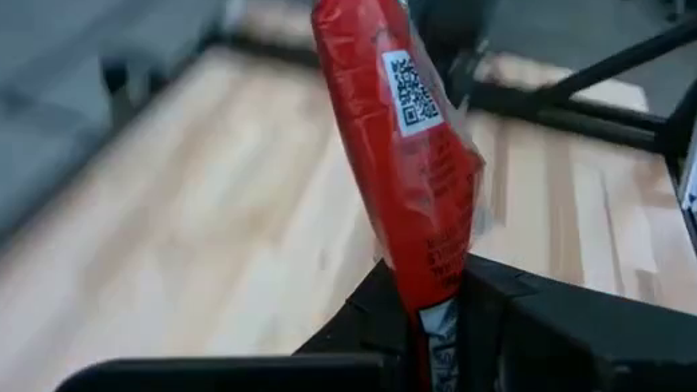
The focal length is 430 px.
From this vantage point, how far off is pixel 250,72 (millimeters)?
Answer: 677
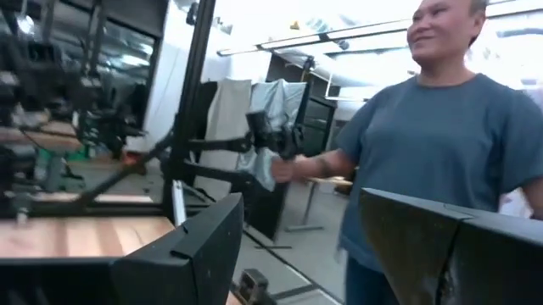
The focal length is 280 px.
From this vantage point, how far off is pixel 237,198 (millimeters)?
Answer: 99
